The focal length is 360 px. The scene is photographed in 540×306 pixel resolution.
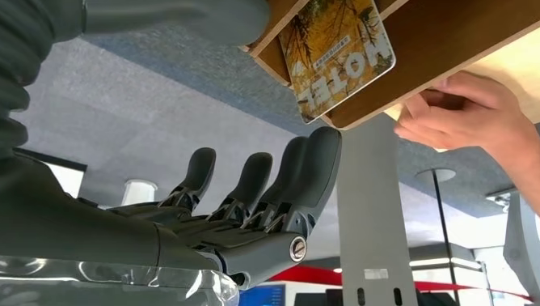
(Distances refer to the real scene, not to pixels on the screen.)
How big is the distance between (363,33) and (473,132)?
0.729 ft

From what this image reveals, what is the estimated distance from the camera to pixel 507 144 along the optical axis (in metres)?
0.302

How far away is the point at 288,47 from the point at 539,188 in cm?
30.9

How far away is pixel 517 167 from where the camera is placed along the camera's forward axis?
0.317 m

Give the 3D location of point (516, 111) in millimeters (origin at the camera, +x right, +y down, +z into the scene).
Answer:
(204, -35, 294)

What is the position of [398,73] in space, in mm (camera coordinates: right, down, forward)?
(44, -27, 122)

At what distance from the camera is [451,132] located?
0.285 meters

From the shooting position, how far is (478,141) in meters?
0.296

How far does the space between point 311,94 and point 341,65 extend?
17 mm

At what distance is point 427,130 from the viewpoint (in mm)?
291

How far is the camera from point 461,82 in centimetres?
28.0

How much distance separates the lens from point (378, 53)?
105 mm

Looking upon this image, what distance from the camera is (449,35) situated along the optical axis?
109mm

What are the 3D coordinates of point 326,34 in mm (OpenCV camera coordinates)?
(19, -40, 123)

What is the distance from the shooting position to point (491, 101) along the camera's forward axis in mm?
281
